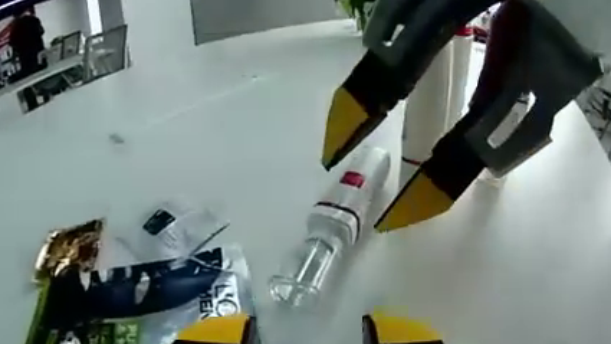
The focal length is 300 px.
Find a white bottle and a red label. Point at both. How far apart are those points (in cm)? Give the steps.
White bottle: at (340, 218), depth ≈ 16.8 cm
Red label: at (352, 179), depth ≈ 19.4 cm
Offset across the image ≈ 2.5 cm
Depth offset = 19.4 - 16.8 = 2.6 cm
Total distance = sqrt(offset across the image^2 + depth offset^2) = sqrt(2.5^2 + 2.6^2) = 3.6 cm
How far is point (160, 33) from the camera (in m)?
2.37
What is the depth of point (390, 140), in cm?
29.7
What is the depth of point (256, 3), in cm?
277.4
